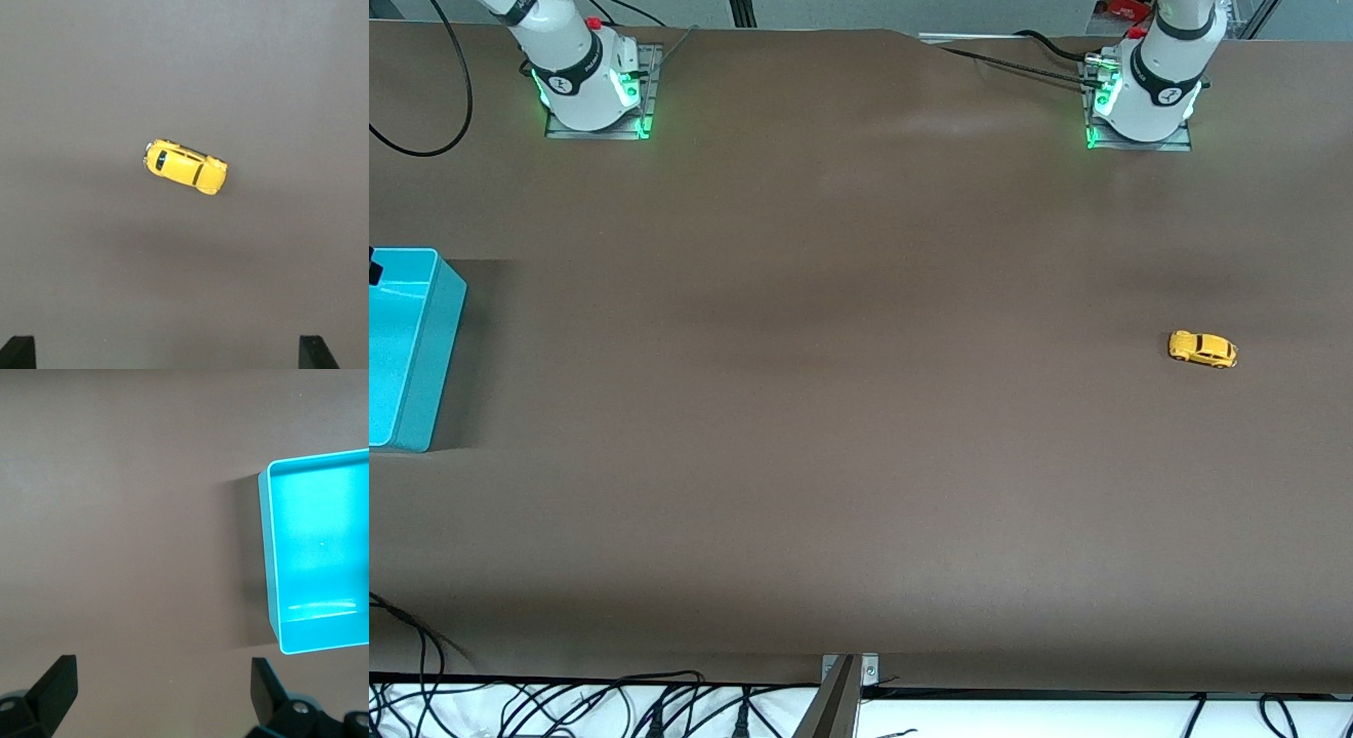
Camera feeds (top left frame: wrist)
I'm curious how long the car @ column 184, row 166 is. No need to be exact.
11 centimetres, roughly.

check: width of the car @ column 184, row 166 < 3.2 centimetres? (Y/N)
N

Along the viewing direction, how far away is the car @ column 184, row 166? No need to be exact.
The car @ column 184, row 166 sits about 56 centimetres away.

